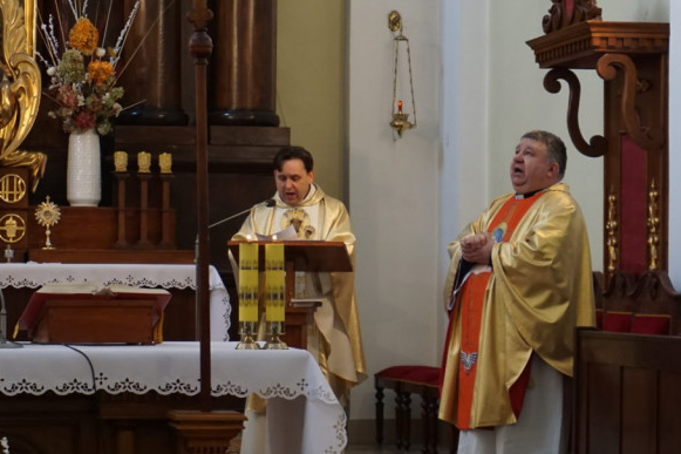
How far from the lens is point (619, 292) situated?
757cm

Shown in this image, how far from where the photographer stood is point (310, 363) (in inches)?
212

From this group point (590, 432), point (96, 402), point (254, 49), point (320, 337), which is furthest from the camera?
point (254, 49)

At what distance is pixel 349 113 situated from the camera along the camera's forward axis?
1171 centimetres

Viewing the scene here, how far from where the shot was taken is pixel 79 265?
856 centimetres

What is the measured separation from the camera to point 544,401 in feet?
23.3

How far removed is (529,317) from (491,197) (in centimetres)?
418

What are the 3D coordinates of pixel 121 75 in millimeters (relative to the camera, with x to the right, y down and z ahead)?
(-1484, -1024, 11197)

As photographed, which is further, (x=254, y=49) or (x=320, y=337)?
(x=254, y=49)

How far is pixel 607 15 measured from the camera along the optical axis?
30.0ft

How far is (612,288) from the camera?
7635 millimetres

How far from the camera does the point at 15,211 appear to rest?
1002 cm

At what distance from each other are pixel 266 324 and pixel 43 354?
100 cm

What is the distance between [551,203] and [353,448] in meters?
4.22

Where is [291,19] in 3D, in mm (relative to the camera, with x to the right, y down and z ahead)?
(-358, -1520, 12043)

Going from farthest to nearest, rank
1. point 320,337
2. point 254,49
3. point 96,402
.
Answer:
point 254,49 → point 320,337 → point 96,402

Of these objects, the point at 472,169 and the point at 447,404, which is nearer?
the point at 447,404

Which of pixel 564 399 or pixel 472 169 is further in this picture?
pixel 472 169

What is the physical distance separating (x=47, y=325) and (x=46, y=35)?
17.4 feet

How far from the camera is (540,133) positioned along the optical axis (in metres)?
7.26

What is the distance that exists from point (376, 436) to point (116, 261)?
2.37m

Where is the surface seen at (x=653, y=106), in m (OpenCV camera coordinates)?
(1.46, -0.57, 7.56)

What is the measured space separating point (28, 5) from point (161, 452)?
6.35 m
